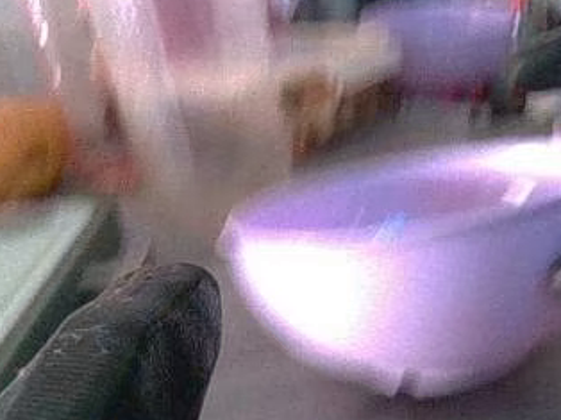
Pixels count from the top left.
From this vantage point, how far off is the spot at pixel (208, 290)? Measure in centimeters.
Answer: 9.6 cm
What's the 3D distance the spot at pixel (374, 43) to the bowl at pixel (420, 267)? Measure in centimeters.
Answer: 35.9 cm
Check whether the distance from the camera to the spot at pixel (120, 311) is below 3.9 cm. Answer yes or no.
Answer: No
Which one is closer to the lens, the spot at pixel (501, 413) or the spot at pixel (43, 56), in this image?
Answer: The spot at pixel (501, 413)
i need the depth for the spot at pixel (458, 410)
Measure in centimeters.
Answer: 22.9 cm
